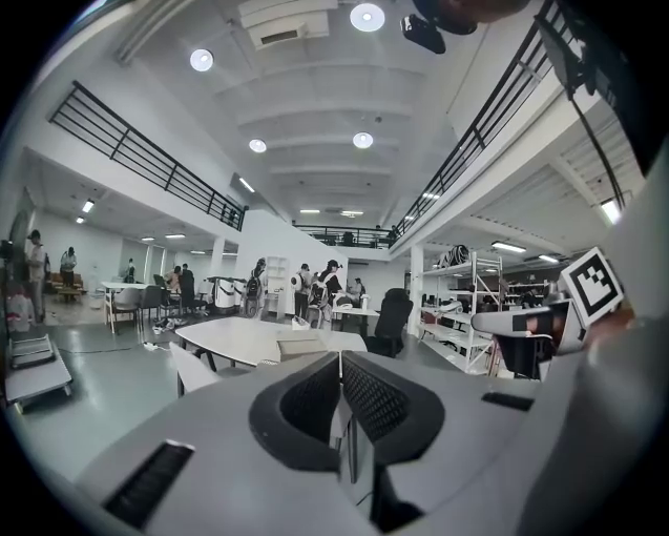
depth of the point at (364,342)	1.87m
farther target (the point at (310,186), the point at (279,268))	the point at (310,186)
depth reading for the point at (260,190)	6.01m
